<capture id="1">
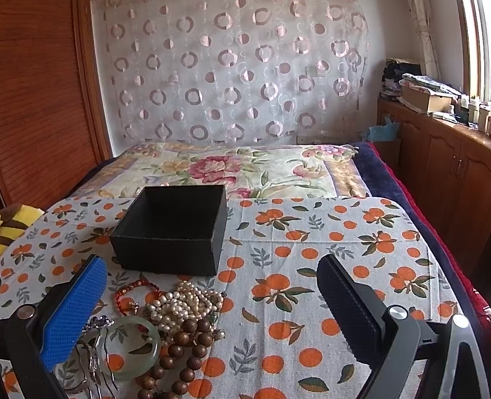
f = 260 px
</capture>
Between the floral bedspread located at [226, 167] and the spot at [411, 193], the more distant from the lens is the spot at [411, 193].
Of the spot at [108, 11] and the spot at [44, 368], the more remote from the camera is the spot at [108, 11].
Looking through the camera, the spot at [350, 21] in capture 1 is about 162 cm away.
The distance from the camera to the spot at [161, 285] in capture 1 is 28 cm.
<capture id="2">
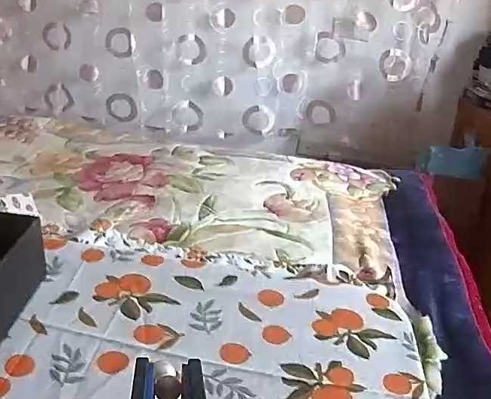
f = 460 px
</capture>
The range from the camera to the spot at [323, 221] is 111 cm.
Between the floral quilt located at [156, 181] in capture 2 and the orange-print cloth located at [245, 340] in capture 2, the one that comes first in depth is the orange-print cloth.
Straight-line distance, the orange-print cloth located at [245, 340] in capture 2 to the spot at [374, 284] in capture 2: 60 cm.
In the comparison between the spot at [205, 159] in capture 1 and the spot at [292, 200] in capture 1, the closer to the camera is the spot at [292, 200] in capture 1.
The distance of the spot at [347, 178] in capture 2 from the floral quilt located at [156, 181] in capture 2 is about 56 cm.
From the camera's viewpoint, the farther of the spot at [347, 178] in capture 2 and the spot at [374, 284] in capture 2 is the spot at [347, 178] in capture 2.
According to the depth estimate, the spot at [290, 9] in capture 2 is 193 cm from the camera.
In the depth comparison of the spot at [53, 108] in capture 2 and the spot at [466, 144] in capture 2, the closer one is the spot at [466, 144] in capture 2.
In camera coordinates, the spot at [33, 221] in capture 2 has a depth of 32 cm.
